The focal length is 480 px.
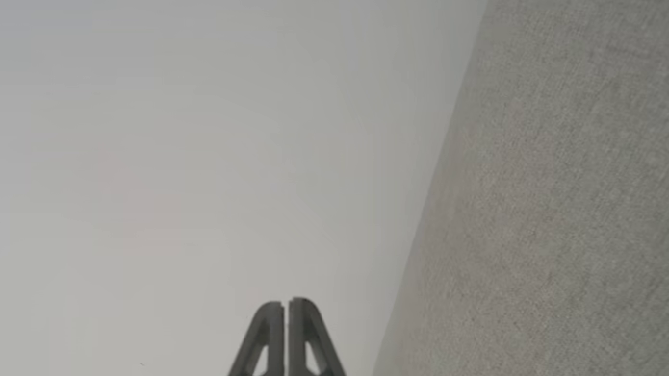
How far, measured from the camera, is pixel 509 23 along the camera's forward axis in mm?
328

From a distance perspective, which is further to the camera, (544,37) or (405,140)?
(405,140)

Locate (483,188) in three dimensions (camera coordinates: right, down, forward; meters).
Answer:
(0.094, 0.001, 0.317)

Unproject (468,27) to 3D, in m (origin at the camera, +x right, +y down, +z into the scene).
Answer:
(0.146, -0.176, 0.564)

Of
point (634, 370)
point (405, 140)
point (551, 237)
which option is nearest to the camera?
point (634, 370)

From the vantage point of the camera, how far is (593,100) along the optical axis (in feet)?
0.751

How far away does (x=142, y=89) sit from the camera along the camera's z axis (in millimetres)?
521

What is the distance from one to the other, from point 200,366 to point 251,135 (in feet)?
1.201

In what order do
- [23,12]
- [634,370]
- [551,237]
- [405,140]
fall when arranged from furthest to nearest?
[405,140], [23,12], [551,237], [634,370]

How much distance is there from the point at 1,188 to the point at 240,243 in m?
0.295

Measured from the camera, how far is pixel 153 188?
0.564 metres

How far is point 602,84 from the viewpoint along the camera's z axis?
0.226 meters

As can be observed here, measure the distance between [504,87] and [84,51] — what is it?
419mm

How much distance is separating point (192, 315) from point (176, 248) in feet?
0.365

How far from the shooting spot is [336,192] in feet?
2.028

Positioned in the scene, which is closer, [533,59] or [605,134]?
[605,134]

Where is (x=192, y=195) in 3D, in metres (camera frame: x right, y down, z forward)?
(-0.177, 0.009, 0.578)

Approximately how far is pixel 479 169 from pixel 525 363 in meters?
0.130

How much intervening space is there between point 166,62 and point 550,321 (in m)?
0.450

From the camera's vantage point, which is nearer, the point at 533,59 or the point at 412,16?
the point at 533,59

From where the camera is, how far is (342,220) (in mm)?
632

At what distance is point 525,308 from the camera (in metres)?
0.251

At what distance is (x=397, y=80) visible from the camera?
1.895 ft
